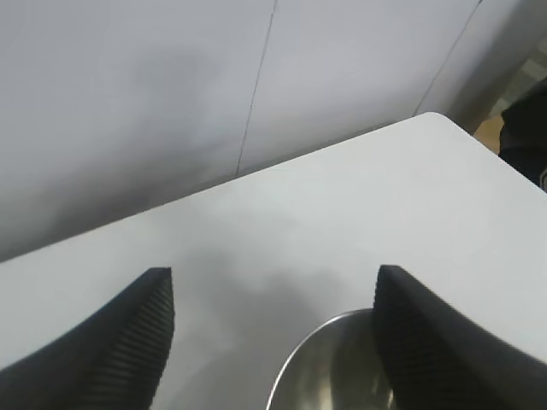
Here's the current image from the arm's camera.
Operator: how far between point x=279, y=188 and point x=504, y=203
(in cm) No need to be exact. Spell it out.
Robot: Thirty-two centimetres
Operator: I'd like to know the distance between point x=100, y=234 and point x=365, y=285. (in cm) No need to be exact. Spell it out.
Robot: Twenty-nine centimetres
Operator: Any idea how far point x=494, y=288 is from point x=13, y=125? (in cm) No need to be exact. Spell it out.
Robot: Fifty-two centimetres
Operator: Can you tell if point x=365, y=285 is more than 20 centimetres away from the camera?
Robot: Yes
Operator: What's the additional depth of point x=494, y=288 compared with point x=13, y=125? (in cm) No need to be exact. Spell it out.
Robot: Eleven centimetres
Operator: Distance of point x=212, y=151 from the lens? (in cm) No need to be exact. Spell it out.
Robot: Fifty-eight centimetres
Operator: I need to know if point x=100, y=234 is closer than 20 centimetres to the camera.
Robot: No
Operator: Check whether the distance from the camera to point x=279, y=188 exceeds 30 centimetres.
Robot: Yes
